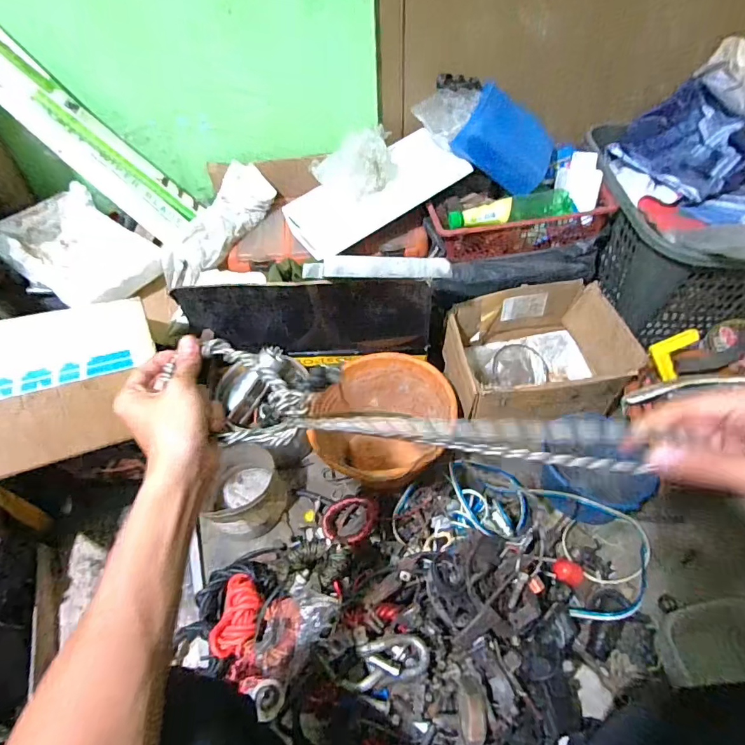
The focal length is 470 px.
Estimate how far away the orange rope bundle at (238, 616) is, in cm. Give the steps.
Endpoints: (248, 575), (219, 659)
Actual span ≈ 13.5 cm
Span in pixels = √((248 - 219)² + (659 - 575)²) = 89 px
Depth = focal length · actual span / span in pixels = 470 · 13.5 / 89 = 71.3 cm
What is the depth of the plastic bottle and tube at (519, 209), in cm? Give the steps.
Endpoints: (446, 217), (572, 200)
Actual span ≈ 23.5 cm
Span in pixels = √((572 - 446)² + (217 - 200)²) = 127 px
Depth = focal length · actual span / span in pixels = 470 · 23.5 / 127 = 87.0 cm
